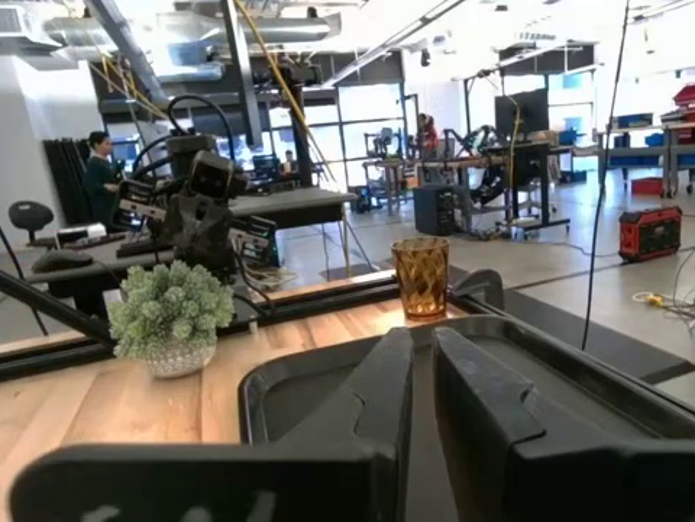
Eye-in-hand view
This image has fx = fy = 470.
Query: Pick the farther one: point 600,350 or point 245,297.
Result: point 600,350
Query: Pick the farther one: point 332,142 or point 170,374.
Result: point 332,142
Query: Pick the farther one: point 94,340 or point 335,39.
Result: point 335,39
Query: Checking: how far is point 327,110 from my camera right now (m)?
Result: 5.37
